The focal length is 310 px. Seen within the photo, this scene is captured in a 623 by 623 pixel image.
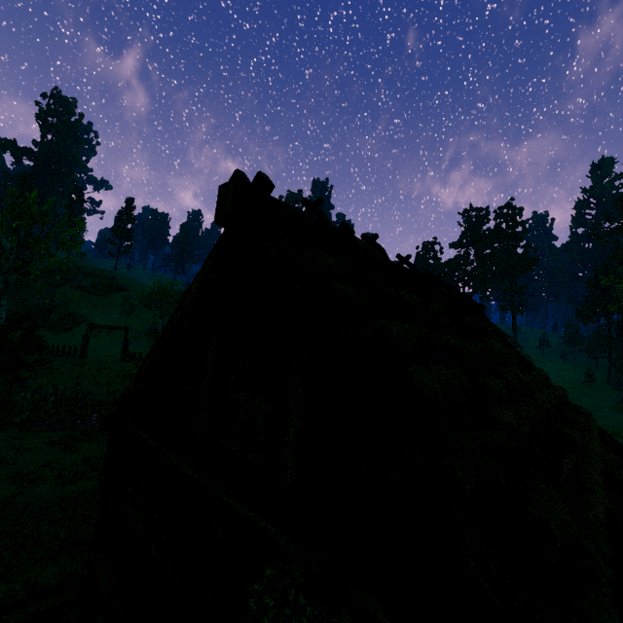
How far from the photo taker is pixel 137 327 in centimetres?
5466

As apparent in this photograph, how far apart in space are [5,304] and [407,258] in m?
37.3

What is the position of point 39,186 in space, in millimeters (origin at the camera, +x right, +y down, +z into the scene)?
(-63051, -28988, 72188)

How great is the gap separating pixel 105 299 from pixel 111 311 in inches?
117

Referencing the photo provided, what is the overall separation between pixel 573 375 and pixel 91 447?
83193 millimetres

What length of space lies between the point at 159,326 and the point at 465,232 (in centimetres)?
6527

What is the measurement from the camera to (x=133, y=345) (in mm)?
46438

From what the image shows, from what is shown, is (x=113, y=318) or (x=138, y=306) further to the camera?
(x=138, y=306)

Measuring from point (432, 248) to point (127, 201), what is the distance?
2704 inches

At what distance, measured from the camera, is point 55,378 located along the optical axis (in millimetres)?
26453

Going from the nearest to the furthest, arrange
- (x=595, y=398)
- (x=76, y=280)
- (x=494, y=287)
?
(x=595, y=398) < (x=76, y=280) < (x=494, y=287)

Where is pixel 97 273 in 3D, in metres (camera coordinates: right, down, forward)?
(-40.83, -7.35, 59.53)

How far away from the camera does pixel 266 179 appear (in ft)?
14.3

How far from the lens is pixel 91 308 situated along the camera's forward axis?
5609cm

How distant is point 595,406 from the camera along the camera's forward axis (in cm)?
4072

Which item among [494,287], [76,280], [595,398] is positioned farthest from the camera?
[494,287]

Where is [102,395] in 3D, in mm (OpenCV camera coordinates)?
(-17648, 7117, 26328)

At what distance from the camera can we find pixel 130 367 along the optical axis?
108ft

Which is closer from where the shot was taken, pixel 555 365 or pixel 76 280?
pixel 76 280

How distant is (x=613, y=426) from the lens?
2967cm

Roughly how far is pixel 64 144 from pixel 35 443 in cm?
8912

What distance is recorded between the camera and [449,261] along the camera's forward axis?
6581cm

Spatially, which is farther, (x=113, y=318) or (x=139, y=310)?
(x=139, y=310)
